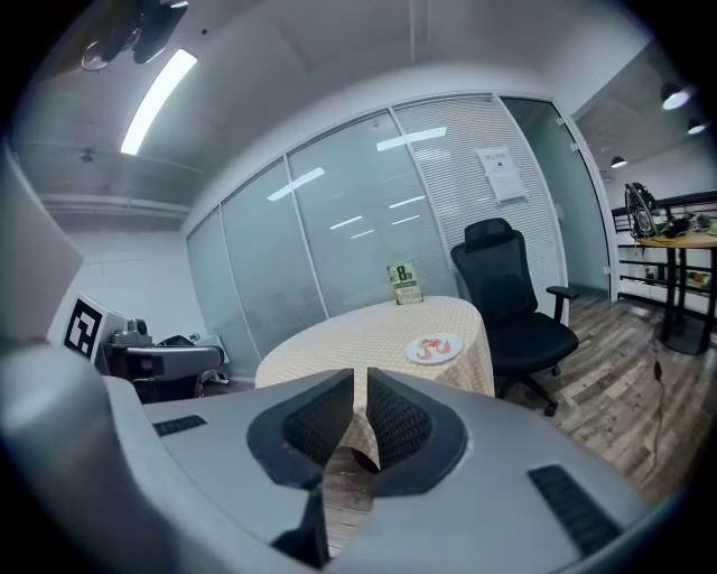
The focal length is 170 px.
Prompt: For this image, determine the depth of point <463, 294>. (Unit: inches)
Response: Approx. 47.3in

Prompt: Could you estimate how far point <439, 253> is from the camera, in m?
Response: Approx. 1.206m

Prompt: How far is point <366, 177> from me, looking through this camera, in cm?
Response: Approx. 124.7cm

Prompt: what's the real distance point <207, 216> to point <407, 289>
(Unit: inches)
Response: Approx. 104.0in

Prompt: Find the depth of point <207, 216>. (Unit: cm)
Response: Approx. 173.8cm

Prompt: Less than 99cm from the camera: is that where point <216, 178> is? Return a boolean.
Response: False

